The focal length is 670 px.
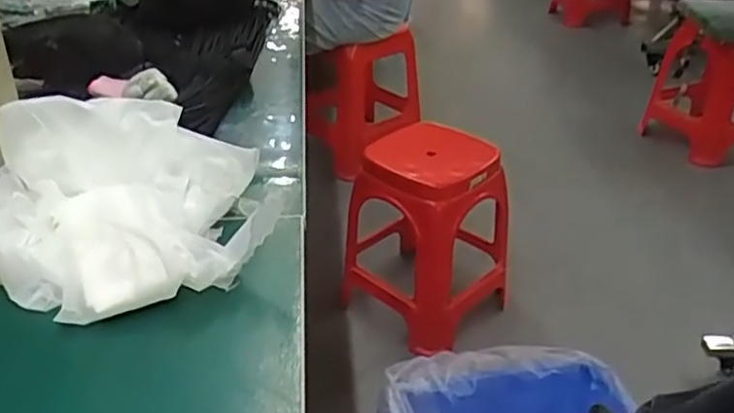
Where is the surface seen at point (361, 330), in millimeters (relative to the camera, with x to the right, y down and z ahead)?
(-15, 302, 1640)

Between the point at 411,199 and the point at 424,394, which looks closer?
the point at 424,394

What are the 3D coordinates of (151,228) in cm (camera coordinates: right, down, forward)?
(-19.2, 2.0, 58.9)

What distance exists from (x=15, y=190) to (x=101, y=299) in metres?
0.176

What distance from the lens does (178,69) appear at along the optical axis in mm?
1016

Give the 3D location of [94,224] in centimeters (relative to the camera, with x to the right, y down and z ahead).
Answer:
(-25.0, 1.7, 60.3)

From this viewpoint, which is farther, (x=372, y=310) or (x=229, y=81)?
(x=372, y=310)

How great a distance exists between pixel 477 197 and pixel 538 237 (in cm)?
40.6

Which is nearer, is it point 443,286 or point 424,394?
point 424,394

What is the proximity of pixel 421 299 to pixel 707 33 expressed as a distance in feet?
4.606

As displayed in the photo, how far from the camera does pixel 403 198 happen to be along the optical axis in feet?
4.890

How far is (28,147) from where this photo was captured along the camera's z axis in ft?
2.193

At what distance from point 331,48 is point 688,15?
1.159 meters

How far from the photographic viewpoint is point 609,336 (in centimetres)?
194.2

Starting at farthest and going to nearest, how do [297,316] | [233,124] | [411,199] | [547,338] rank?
[547,338] → [411,199] → [233,124] → [297,316]

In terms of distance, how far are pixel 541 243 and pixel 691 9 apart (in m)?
0.922

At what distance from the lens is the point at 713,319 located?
197.5 cm

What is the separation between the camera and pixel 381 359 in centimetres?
157.2

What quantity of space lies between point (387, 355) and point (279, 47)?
77.6 cm

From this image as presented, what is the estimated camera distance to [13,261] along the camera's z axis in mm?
600

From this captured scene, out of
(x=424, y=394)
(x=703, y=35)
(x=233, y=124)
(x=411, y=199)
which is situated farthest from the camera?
(x=703, y=35)

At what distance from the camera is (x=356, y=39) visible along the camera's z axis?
2017 millimetres

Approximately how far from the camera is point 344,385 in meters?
1.523
